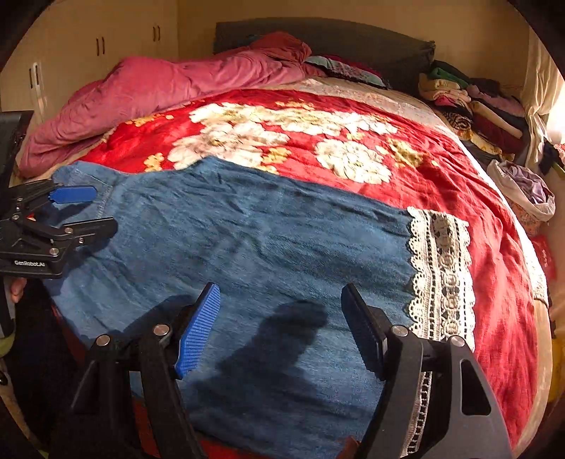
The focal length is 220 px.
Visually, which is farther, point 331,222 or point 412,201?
point 412,201

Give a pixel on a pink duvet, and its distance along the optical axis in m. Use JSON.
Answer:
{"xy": [159, 92], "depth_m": 0.434}

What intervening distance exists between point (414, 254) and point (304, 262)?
0.297ft

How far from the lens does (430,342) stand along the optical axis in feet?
0.213

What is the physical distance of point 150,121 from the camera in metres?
0.376

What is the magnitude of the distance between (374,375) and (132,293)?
174mm

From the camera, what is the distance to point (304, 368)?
0.341ft

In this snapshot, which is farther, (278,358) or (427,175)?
(427,175)

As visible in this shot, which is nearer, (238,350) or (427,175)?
(238,350)

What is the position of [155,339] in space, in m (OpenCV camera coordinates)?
(-0.047, 0.040, 0.064)

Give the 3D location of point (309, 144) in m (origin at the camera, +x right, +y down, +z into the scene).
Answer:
(0.040, -0.124, 0.285)

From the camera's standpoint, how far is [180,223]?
0.170 metres

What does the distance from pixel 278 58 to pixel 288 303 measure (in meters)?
1.483

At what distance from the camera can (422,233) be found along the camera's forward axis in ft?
0.519

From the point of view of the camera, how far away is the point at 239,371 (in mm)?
102

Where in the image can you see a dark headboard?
(353, 38)

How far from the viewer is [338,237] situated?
0.518ft

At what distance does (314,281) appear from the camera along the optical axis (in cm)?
14.1

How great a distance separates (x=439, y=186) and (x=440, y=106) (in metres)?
1.430
